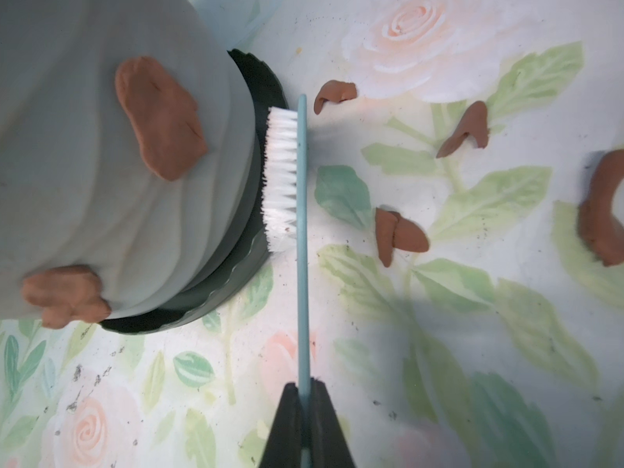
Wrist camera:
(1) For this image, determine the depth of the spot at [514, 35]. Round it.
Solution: 6 inches
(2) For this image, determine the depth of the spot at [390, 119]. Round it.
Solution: 7 inches
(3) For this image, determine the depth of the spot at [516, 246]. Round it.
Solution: 5 inches
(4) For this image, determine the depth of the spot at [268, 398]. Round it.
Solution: 6 inches
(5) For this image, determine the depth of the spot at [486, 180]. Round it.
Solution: 6 inches
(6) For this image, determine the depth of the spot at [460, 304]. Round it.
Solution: 5 inches
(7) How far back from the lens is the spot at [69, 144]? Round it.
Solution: 3 inches
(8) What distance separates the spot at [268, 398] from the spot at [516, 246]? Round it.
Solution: 6 inches
